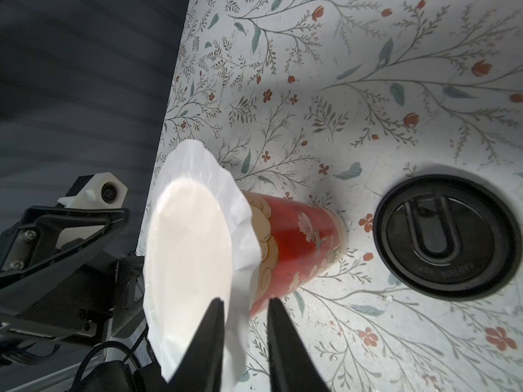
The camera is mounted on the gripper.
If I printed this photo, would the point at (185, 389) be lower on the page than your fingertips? yes
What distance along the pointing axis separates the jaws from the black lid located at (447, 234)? 7.4 cm
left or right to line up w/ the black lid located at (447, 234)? right
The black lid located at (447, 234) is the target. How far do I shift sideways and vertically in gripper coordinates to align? right 14.4 cm and down 2.2 cm
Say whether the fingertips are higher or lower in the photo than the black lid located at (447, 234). lower
